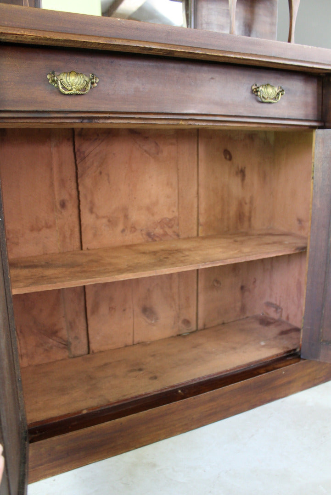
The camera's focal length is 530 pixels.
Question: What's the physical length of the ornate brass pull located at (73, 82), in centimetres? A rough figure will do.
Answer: approximately 11 centimetres

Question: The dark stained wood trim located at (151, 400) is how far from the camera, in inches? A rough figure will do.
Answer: approximately 56 inches

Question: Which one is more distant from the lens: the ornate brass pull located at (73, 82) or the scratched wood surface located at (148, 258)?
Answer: the scratched wood surface

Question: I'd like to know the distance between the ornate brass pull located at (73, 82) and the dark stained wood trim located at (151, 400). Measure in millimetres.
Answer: approximately 834 millimetres

